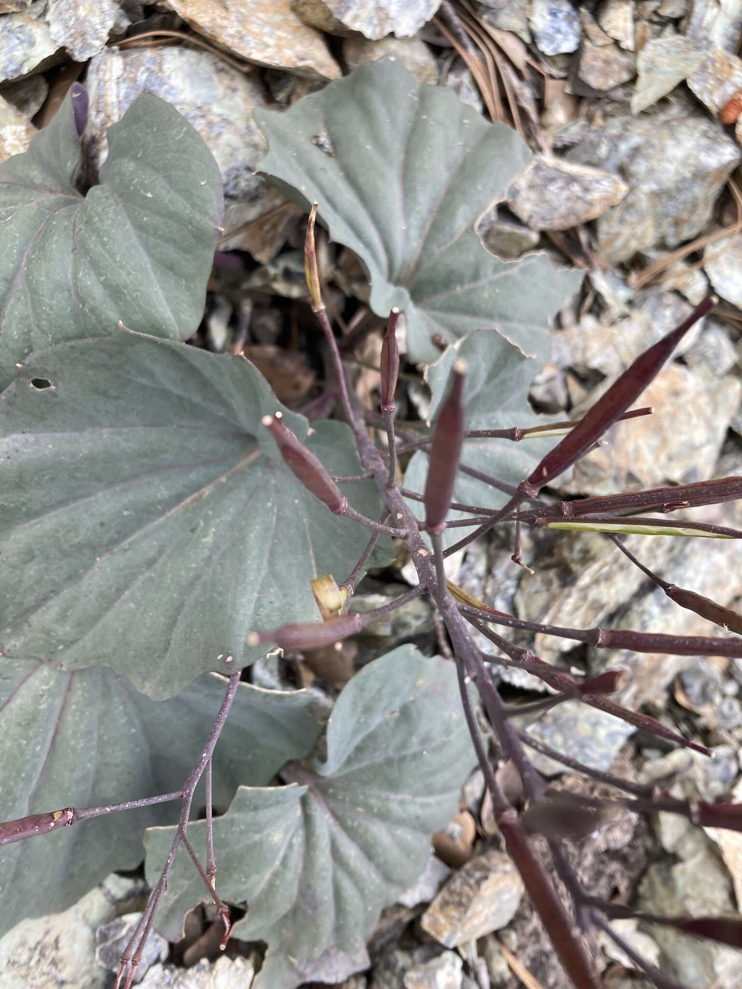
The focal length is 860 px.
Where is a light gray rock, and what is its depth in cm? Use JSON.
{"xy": [208, 115], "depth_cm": 24.4}
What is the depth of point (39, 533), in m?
0.205
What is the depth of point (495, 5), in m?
0.280
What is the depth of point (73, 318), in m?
0.213
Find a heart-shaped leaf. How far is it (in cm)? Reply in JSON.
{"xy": [340, 815], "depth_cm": 24.0}
